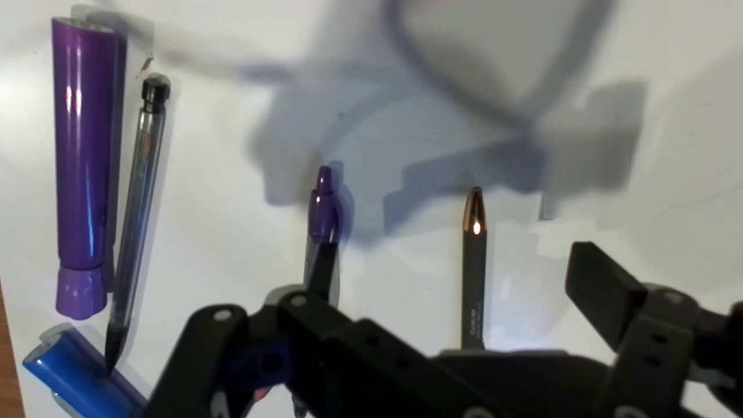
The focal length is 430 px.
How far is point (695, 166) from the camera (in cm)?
20.0
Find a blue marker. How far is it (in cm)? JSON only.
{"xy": [81, 371], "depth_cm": 20.3}
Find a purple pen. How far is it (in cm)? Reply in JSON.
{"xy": [323, 214], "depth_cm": 18.6}
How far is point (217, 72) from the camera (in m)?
0.166
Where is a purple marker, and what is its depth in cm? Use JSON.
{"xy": [86, 151], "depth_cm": 15.9}
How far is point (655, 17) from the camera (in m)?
0.173
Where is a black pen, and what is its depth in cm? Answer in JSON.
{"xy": [475, 273], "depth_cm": 20.8}
